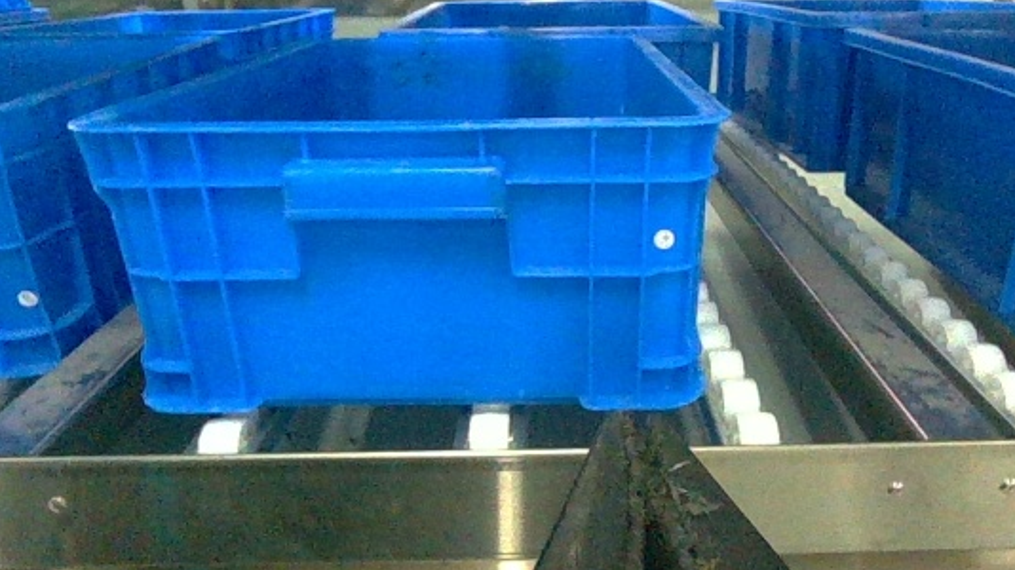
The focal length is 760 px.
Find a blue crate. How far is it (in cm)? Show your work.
Location: (419, 219)
Edges: (117, 224), (703, 218)
Apparent span = √((703 - 117)² + (224 - 218)²) = 586 px
True span ≈ 29.4 cm
Distance from the camera = focal length · true span / apparent span = 760 · 29.4 / 586 = 38.1 cm
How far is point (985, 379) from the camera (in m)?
0.48
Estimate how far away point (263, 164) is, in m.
0.36
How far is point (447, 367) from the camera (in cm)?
41.1
